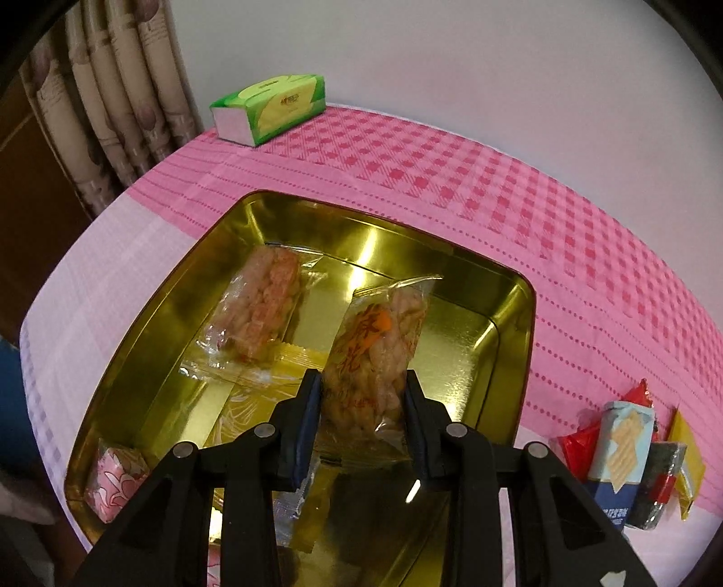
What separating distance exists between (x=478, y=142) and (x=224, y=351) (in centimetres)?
35.7

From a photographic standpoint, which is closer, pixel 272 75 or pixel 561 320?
pixel 561 320

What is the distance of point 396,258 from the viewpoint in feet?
0.494

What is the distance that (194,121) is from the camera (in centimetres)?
56.2

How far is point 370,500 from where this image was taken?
11.1 centimetres

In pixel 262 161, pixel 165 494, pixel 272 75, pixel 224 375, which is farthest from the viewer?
pixel 272 75

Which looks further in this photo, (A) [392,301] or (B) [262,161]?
(B) [262,161]

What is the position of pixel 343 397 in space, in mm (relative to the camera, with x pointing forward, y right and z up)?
(95, -6, -32)

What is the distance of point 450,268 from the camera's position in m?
0.137

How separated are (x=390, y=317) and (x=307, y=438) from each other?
0.056 m

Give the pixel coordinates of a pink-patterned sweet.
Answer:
(115,474)

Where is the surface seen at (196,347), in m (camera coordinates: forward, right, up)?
(0.133, -0.090, -0.023)

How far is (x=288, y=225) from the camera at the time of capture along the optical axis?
16.4cm

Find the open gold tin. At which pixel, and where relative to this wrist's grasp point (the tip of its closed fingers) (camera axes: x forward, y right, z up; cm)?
(510, 325), offset (0.0, 7.7, 2.7)

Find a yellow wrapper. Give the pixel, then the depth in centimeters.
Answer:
(293,361), 13.9 centimeters

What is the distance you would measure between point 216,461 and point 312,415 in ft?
0.121

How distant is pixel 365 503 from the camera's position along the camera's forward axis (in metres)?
0.111

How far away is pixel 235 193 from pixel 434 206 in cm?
18.5

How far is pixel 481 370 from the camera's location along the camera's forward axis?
14.1 centimetres

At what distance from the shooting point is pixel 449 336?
0.502 ft
